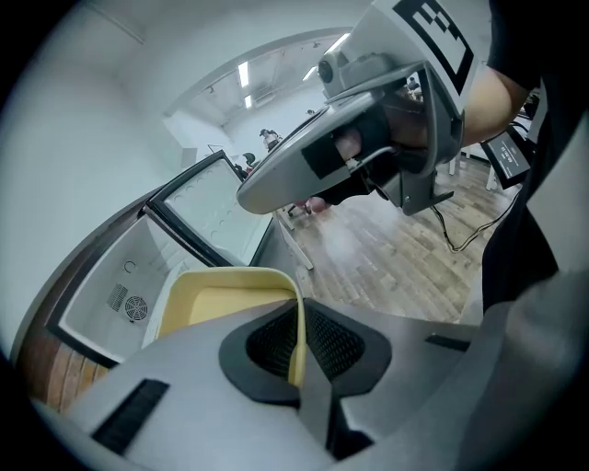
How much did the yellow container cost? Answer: Can't tell from the photo
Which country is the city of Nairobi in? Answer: Kenya
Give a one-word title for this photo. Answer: Gripping
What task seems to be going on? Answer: Moving a yellow container with a gripper
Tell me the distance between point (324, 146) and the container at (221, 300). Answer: ~187 millimetres
